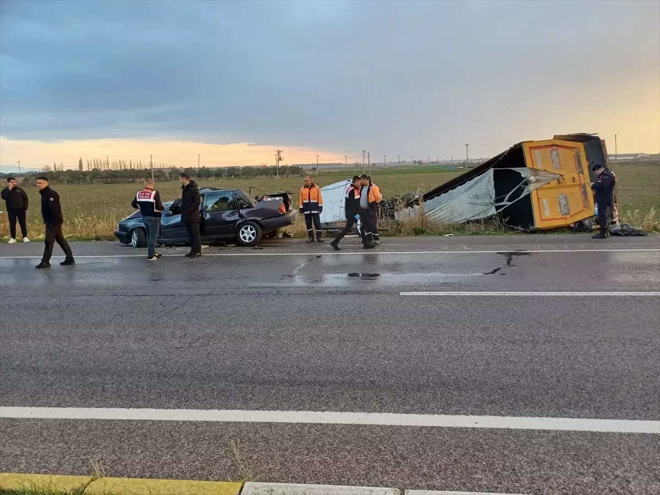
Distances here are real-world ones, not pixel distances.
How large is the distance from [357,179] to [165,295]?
5537mm

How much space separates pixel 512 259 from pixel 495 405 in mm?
6009

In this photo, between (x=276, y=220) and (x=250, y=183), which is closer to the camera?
(x=276, y=220)

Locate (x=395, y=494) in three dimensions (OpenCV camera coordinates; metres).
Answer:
(0.33, 1.25, 2.54)

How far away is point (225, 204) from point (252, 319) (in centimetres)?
679

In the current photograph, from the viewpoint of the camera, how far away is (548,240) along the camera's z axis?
11.6 metres

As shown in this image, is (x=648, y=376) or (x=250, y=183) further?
(x=250, y=183)

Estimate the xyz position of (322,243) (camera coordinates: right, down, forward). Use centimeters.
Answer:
(-19, -9, 1223)

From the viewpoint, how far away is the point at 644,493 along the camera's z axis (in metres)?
2.61

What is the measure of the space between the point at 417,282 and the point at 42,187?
7.37 metres

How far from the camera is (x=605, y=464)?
2850mm

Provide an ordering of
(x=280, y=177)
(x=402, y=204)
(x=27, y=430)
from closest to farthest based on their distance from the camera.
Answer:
(x=27, y=430) < (x=402, y=204) < (x=280, y=177)

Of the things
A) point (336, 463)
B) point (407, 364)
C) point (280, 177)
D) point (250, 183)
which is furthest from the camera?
point (280, 177)

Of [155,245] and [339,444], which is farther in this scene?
[155,245]

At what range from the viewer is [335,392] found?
384cm

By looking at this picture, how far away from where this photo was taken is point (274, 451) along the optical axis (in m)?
3.07

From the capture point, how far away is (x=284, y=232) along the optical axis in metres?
14.0

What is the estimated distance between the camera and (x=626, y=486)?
105 inches

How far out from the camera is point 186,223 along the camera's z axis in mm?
10695

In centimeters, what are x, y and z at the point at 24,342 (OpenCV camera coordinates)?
(-325, 101, 533)

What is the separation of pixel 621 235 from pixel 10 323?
12327 millimetres

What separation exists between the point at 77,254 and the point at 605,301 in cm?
1065

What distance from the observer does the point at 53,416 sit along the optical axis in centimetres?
365
